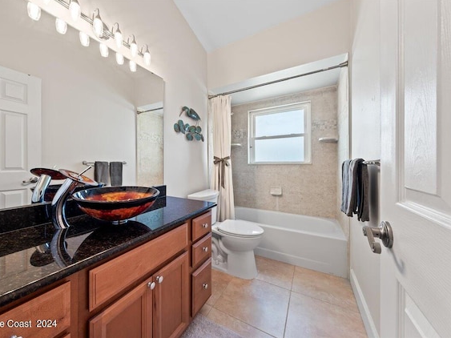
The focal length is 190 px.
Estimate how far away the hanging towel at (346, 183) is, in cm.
134.2
